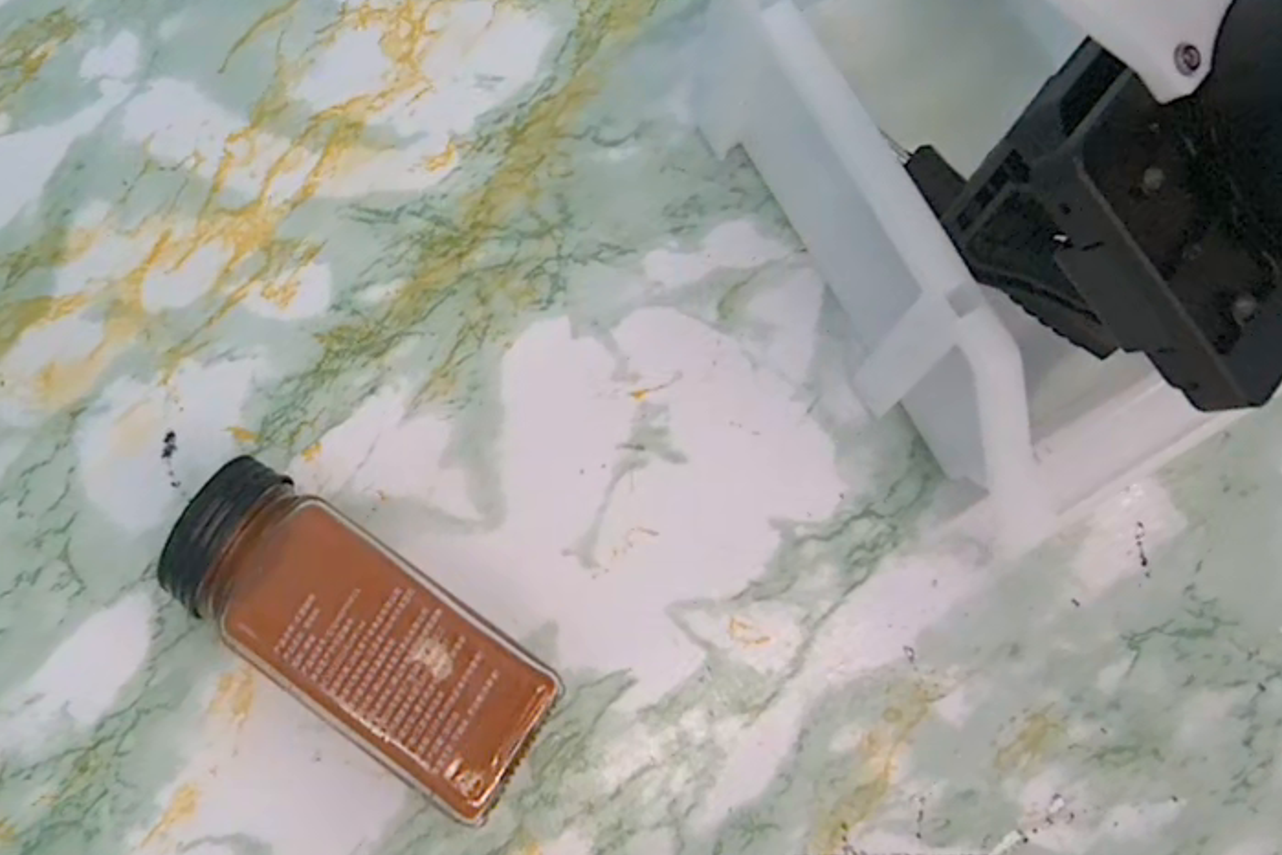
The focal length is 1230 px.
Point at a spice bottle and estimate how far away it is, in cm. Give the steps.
Position in the image: (320, 604)
Opposite edges: (185, 507), (522, 758)
Apparent span = √((522 − 185)² + (758 − 507)²) = 420 px
Real span ≈ 10.5 cm
Distance from the camera = focal length × real span / apparent span = 1230 × 10.5 / 420 = 30.8 cm
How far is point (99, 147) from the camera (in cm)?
39.6
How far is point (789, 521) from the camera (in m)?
0.361
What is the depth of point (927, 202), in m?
0.322
